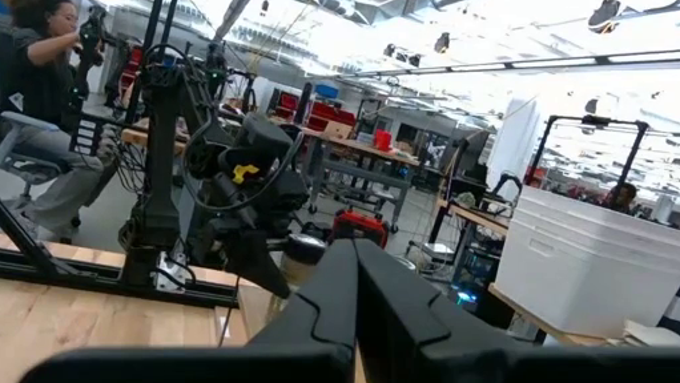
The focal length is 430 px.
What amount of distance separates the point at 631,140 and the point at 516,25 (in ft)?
6.503

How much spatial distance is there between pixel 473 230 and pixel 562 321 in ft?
8.389

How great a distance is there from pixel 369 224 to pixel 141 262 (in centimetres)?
328.1

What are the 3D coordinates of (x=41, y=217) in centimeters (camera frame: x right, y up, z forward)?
(-174.4, -15.2, 239.3)

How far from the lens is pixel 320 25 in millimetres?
5338

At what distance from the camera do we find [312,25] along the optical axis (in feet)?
17.483

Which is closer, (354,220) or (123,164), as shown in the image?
(123,164)

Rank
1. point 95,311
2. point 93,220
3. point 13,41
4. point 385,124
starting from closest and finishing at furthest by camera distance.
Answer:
1. point 95,311
2. point 13,41
3. point 93,220
4. point 385,124

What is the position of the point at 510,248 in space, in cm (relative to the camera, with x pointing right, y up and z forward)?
(50.0, -16.7, 130.9)

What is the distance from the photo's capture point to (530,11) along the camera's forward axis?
4.443 metres

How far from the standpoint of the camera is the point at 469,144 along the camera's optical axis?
407.6 cm

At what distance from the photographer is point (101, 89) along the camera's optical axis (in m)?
2.431

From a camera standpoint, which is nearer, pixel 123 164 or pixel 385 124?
pixel 123 164

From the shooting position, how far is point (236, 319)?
762mm

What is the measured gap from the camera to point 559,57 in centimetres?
480.6

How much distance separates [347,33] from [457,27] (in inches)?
51.19

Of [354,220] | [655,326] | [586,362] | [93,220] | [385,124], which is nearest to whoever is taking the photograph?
[586,362]

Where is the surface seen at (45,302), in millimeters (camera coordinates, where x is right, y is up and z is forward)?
(-456, -173, 635)

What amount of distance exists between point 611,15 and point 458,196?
1922 mm

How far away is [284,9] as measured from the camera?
17.250 feet

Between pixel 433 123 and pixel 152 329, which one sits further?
pixel 433 123

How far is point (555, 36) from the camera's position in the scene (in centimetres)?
456.6

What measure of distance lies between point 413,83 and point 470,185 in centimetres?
212.2
